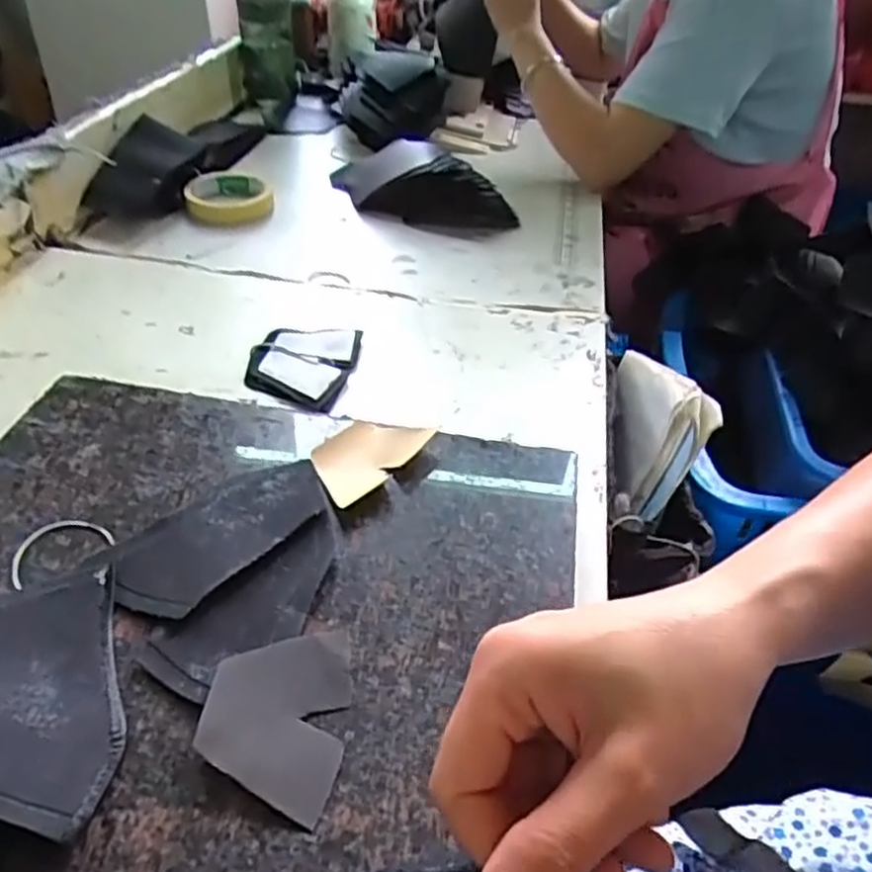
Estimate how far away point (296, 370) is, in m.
0.56
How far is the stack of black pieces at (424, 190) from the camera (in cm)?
83.0
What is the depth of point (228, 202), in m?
0.79
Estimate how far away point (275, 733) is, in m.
0.32
